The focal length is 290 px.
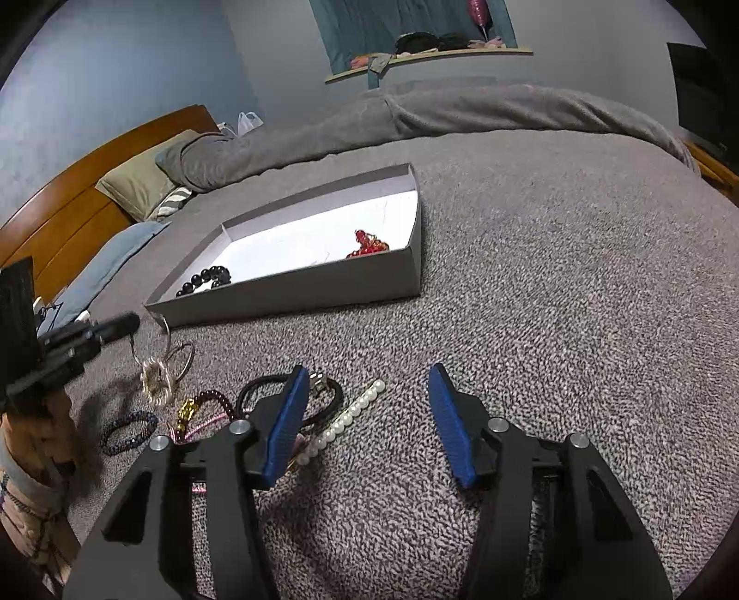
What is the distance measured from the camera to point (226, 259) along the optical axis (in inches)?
13.69

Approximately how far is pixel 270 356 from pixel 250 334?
0.128ft

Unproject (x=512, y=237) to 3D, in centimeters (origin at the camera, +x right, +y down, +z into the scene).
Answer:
(11.2, -5.0, 19.3)

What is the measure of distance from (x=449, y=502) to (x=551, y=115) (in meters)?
0.69

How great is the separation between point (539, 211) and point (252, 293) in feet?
0.82

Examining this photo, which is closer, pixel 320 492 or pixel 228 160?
pixel 320 492

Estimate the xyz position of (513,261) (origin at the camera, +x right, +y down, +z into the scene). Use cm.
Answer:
(10.0, -2.8, 17.4)

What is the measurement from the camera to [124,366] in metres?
0.23

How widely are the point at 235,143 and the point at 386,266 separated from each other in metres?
1.23

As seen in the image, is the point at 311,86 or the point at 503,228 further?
the point at 311,86

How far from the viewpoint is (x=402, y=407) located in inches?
4.77

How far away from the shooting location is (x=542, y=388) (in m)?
0.10

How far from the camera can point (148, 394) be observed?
0.588ft

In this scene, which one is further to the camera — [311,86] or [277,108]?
[277,108]

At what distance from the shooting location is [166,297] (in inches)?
10.94

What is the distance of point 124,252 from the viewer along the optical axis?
2.227 ft

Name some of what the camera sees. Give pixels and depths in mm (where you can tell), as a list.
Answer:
- pearl strand [347,420]
- wooden headboard [69,199]
- grey bedspread [554,300]: 136 mm
- blue bead bracelet [130,432]
- black cord [336,395]

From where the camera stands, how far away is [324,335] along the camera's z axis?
0.571ft
